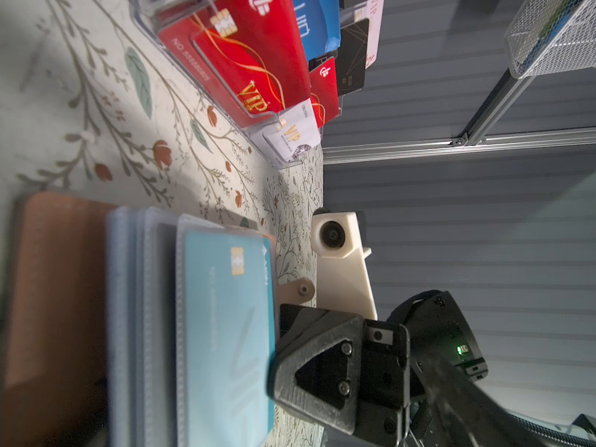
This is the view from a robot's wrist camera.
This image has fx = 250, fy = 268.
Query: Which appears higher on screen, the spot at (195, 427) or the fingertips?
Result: the fingertips
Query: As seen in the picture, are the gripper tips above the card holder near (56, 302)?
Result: no
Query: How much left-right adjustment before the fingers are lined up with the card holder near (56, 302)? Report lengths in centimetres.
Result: 6.5 left
